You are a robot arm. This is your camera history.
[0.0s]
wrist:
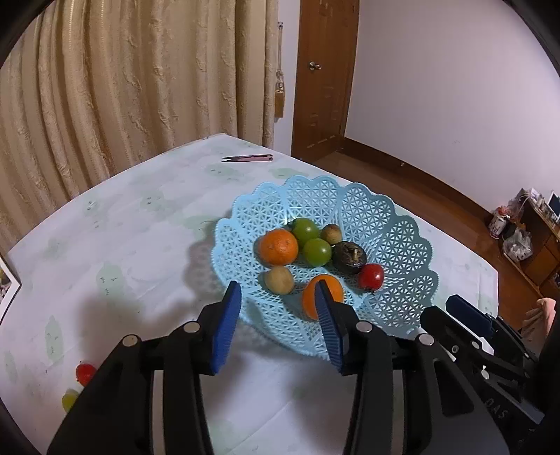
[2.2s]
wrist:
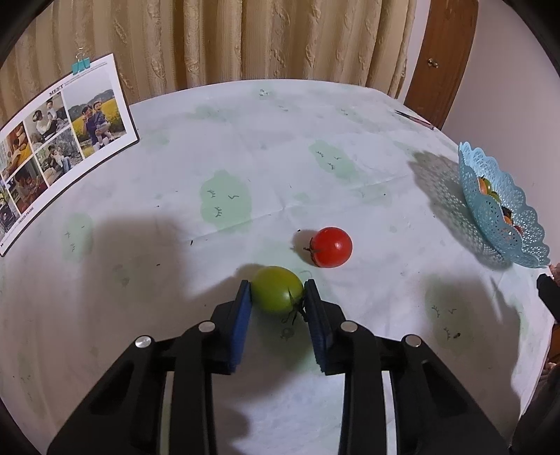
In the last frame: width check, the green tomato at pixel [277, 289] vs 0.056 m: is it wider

No

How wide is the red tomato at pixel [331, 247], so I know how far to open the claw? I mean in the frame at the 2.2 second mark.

0.029 m

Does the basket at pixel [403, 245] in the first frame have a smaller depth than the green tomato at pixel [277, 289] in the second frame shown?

No

